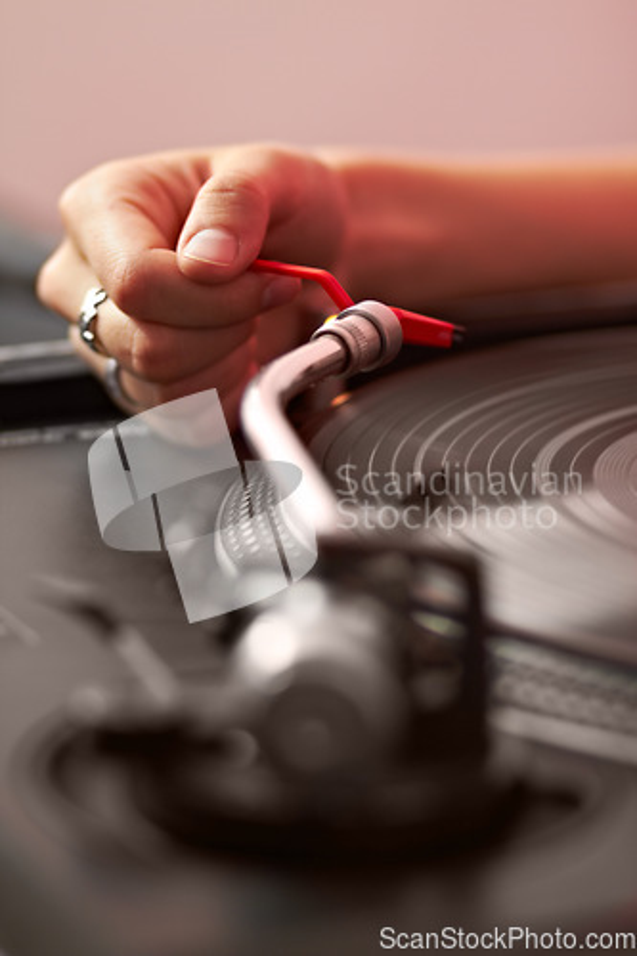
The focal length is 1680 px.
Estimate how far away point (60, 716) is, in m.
0.386
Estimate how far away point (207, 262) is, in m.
0.485
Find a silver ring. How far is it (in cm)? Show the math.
Pixel: (90, 320)
Edge pixels: (92, 289), (92, 348)
Apparent size = 348 - 289 = 59 px
Real size ≈ 1.9 cm
Distance from the camera = focal length · real size / apparent size = 1680 · 1.9 / 59 = 54.1 cm
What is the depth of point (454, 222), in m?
0.702
